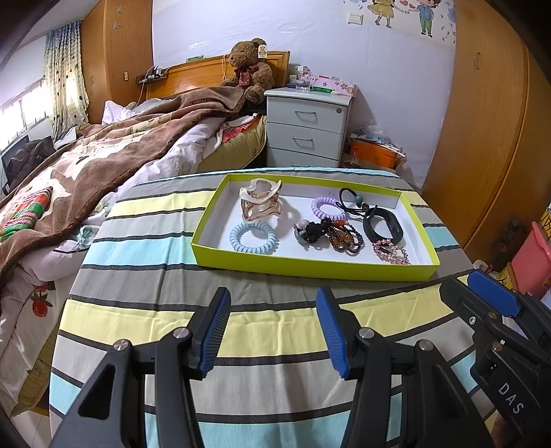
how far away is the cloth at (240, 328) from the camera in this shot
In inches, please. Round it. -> 7 in
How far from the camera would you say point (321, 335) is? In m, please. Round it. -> 0.17 m
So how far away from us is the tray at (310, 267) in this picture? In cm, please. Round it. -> 20 cm
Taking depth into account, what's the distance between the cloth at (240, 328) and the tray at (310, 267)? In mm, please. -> 86 mm
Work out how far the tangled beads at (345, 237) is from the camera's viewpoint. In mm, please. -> 247 mm
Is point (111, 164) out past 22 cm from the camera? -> yes
